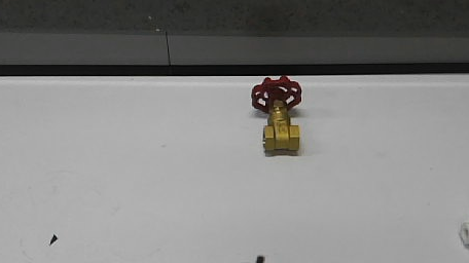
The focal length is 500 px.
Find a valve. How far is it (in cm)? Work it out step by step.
Position in the image: (277, 96)
Endpoints: (276, 79), (276, 150)
Size in pixels = 150 − 79 = 71 px
Actual size ≈ 7.2 cm
Depth = focal length × actual size / size in pixels = 500 × 7.2 / 71 = 50.7 cm
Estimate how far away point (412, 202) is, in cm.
45.3
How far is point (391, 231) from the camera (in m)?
0.431
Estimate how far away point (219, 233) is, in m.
0.424
